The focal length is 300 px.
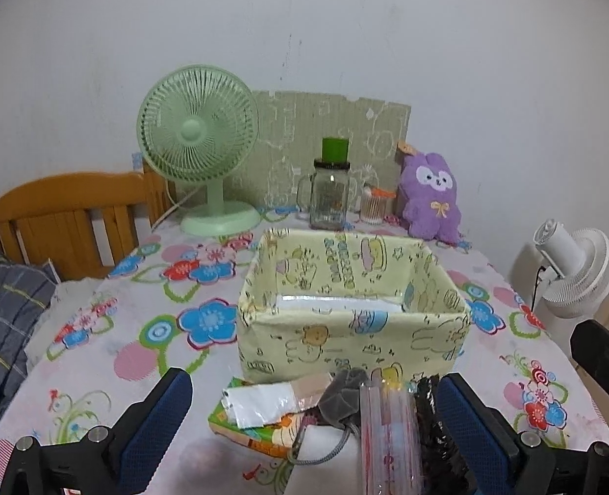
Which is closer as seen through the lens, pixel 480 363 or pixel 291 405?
pixel 291 405

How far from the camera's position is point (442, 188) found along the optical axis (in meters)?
0.610

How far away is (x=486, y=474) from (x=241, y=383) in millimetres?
222

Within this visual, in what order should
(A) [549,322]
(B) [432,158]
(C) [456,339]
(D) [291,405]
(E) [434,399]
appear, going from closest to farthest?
(E) [434,399]
(D) [291,405]
(C) [456,339]
(B) [432,158]
(A) [549,322]

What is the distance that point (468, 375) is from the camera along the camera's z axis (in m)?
0.280

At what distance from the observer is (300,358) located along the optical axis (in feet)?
0.783

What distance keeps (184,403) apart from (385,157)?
706mm

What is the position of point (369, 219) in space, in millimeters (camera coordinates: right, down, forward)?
(149, -66, 687)

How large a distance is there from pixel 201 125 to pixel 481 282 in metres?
0.545

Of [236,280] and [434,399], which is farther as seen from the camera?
[236,280]

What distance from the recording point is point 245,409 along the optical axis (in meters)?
0.197

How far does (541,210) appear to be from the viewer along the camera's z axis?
2.382ft

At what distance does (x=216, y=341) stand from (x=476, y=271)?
1.542 feet

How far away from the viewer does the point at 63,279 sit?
80.2 centimetres

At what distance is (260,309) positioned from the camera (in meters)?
0.219

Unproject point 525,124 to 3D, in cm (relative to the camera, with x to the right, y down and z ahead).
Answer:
(60.3, -36.7, 62.5)

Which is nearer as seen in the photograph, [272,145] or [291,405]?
[291,405]

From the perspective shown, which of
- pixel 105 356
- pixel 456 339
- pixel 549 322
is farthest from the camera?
pixel 549 322

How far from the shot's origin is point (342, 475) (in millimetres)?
161

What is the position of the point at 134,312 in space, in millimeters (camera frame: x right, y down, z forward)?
(-231, 81, 355)

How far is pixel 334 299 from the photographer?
1.253 feet

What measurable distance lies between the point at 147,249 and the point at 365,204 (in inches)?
18.52

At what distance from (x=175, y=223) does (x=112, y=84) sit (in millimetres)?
449
